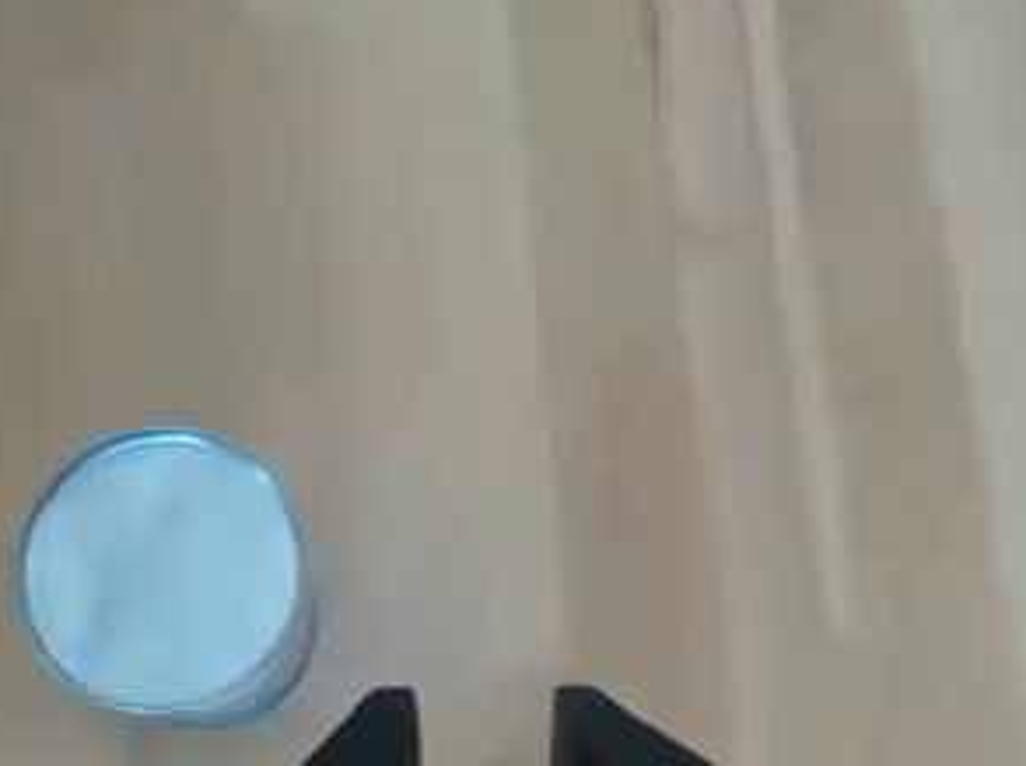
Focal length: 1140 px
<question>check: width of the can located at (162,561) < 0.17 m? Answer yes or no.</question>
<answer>Yes</answer>
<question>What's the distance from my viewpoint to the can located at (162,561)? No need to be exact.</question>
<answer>0.27 m</answer>
